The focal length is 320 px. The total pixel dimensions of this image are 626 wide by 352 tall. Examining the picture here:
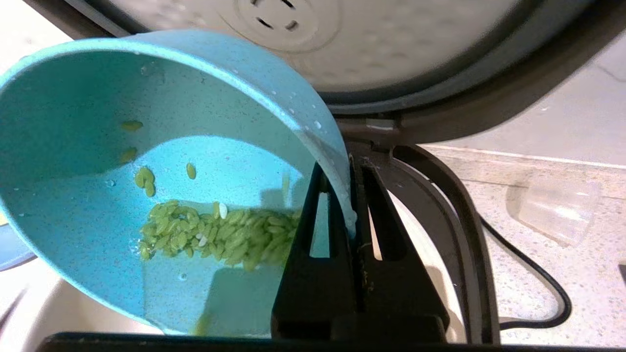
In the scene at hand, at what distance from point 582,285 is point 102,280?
0.425 metres

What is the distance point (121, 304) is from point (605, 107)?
443 millimetres

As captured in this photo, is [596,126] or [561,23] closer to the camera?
[561,23]

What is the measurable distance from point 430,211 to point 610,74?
0.814 ft

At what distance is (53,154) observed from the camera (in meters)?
0.125

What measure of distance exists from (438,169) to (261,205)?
140 mm

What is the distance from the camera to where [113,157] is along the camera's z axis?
0.490 feet

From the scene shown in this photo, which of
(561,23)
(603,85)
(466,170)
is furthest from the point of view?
(466,170)

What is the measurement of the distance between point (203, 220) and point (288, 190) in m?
0.048

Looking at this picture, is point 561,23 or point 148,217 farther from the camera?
point 148,217

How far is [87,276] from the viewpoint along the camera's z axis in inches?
5.57

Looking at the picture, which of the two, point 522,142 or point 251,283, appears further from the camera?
point 522,142

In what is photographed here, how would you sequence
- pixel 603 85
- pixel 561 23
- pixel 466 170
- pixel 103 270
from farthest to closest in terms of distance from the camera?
pixel 466 170
pixel 603 85
pixel 103 270
pixel 561 23

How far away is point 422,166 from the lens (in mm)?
236

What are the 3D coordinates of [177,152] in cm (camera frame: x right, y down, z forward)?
(-6.8, -1.2, 15.6)

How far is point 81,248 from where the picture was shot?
141 mm

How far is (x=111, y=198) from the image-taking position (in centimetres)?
15.2

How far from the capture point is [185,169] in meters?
0.159

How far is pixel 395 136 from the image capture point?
0.203 meters

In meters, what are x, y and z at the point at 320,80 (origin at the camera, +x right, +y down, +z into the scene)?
(0.003, -0.057, 0.186)

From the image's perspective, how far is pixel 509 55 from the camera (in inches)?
4.95

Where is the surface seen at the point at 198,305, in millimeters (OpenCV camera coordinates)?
(-57, 62, 152)

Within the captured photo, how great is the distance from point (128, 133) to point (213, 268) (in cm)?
7.6
